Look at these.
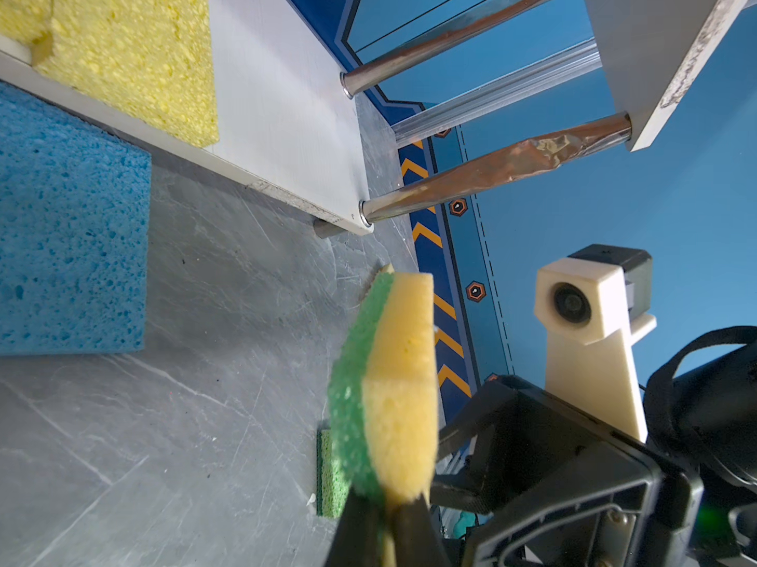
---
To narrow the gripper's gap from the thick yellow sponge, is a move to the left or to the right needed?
Left.
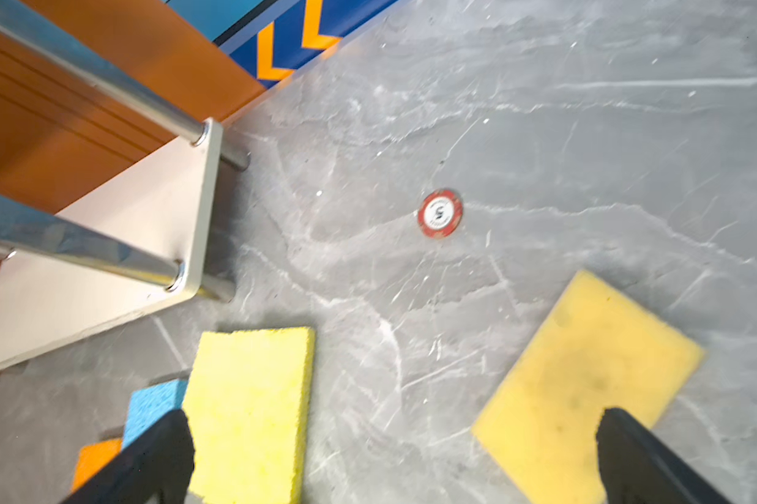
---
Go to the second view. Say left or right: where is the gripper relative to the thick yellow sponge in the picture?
Left.
